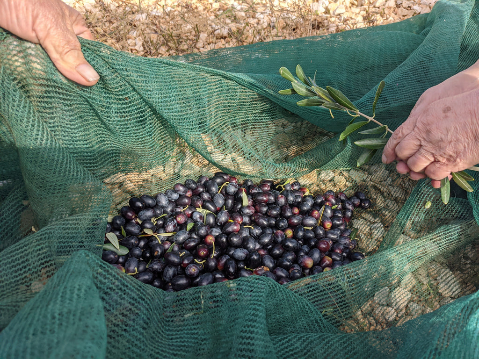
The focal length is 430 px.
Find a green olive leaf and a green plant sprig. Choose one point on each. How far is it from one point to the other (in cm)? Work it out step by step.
Green olive leaf: at (378, 95), depth ≈ 53.6 cm
Green plant sprig: at (347, 106), depth ≈ 54.7 cm
Gap across the image ≈ 3.6 cm
Depth gap = 54.7 - 53.6 = 1.1 cm
Straight-line distance = sqrt(gap across the image^2 + depth gap^2) = sqrt(3.6^2 + 1.1^2) = 3.8 cm
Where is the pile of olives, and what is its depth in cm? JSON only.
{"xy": [232, 233], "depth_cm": 56.3}
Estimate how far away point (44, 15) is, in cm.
43.2
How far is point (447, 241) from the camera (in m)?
0.523
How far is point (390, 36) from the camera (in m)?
0.687
